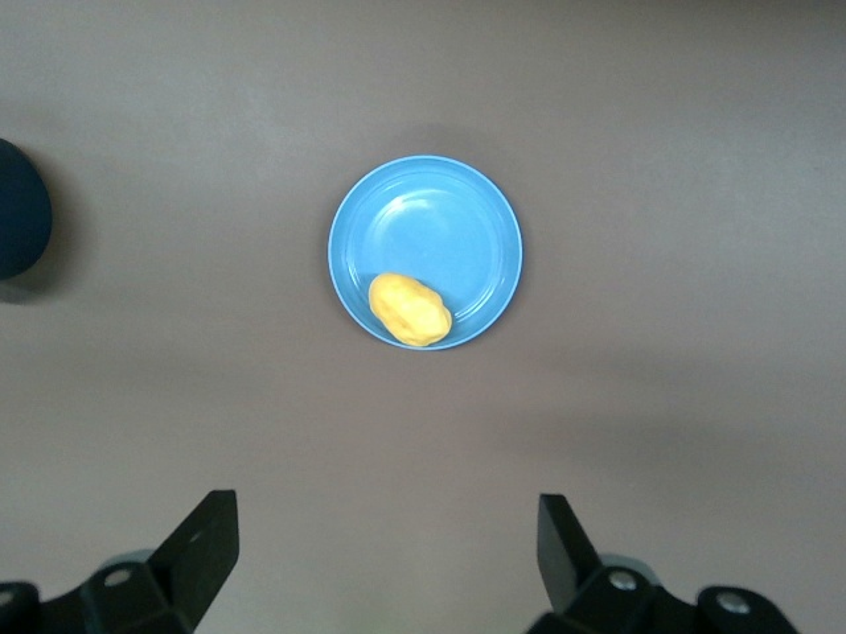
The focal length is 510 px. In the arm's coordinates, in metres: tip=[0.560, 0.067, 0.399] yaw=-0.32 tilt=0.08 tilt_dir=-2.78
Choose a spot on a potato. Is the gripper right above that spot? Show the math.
Potato: at (407, 311)
Going straight down, the gripper lands at: (433, 321)
Error right in the image ≈ -0.025 m
Error up in the image ≈ 0.011 m
Image right, in the arm's axes = (cos(yaw), sin(yaw)) = (cos(-0.32), sin(-0.32)) = (0.949, -0.315)
Image up, in the arm's axes = (-sin(yaw), cos(yaw)) = (0.315, 0.949)
Move = error right * image right + error up * image up = -0.025 * (0.949, -0.315) + 0.011 * (0.315, 0.949) = (-0.020, 0.018) m
Goal = tip + move = (0.560, 0.067) + (-0.020, 0.018) = (0.540, 0.085) m
Length of the move = sqrt((-0.020)^2 + 0.018^2) = 0.027 m
Lined up (within 0.02 m)? 0.027 >= 0.02, so no
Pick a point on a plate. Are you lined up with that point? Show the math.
Plate: at (450, 225)
Going straight down, the gripper lands at: (433, 321)
Error right in the image ≈ 0.017 m
Error up in the image ≈ 0.094 m
Image right, in the arm's axes = (cos(yaw), sin(yaw)) = (cos(-0.32), sin(-0.32)) = (0.949, -0.315)
Image up, in the arm's axes = (-sin(yaw), cos(yaw)) = (0.315, 0.949)
Move = error right * image right + error up * image up = 0.017 * (0.949, -0.315) + 0.094 * (0.315, 0.949) = (0.046, 0.084) m
Goal = tip + move = (0.560, 0.067) + (0.046, 0.084) = (0.606, 0.151) m
Length of the move = sqrt(0.046^2 + 0.084^2) = 0.096 m
Lined up (within 0.02 m)? 0.096 >= 0.02, so no
